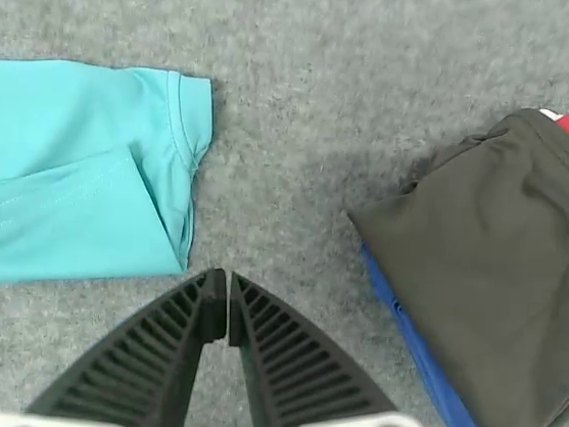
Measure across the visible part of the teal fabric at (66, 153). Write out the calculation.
Real size ~ 13.7 cm
Endpoints: (66, 61), (66, 277)
Apparent size = 277 - 61 = 216 px
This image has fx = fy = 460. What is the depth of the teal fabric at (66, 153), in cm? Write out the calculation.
Depth = focal length * real size / apparent size = 460 * 13.7 / 216 = 29.2 cm
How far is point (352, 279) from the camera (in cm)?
31.1
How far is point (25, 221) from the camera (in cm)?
26.9
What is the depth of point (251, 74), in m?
0.33
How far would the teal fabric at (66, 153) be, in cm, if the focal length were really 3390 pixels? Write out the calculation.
Depth = focal length * real size / apparent size = 3390 * 13.7 / 216 = 215.0 cm
